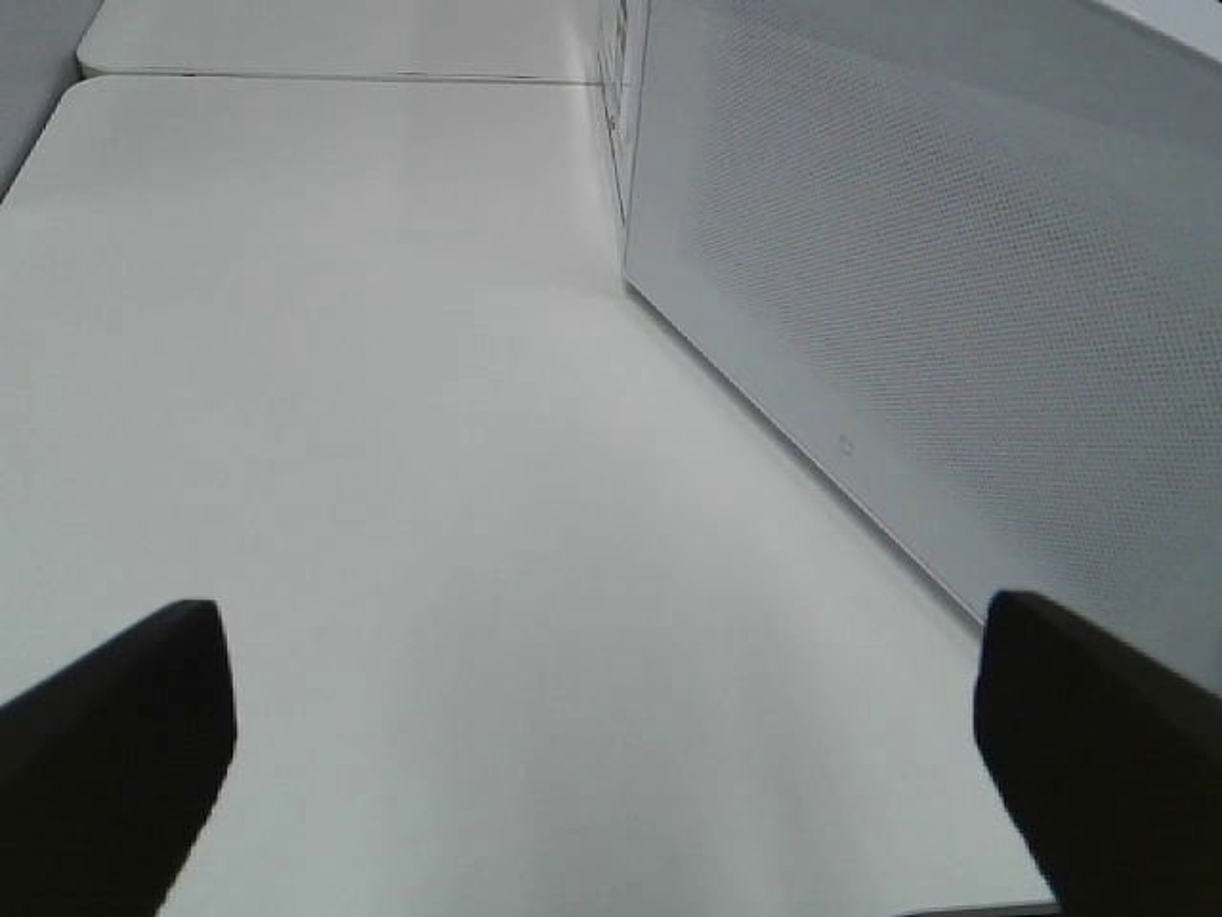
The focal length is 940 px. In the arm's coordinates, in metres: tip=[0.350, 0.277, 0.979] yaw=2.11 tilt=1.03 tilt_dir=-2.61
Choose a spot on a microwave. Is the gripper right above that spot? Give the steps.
Microwave: pixel (927, 220)
Where the gripper would land: below the picture
Gap right in the picture ≈ 0.120 m
Gap up in the picture ≈ 0.216 m
Picture right, in the arm's axes = (cos(yaw), sin(yaw)) = (cos(2.11), sin(2.11)) = (-0.513, 0.858)
Picture up, in the arm's axes = (-sin(yaw), cos(yaw)) = (-0.858, -0.513)
Move = gap right × picture right + gap up × picture up = 0.120 × (-0.513, 0.858) + 0.216 × (-0.858, -0.513) = (-0.247, -0.008) m
Goal = tip + move = (0.350, 0.277) + (-0.247, -0.008) = (0.103, 0.269) m
Length of the move = √((-0.247)² + (-0.008)²) = 0.247 m
Lined up (within 0.02 m)? 0.247 ≥ 0.02, so no
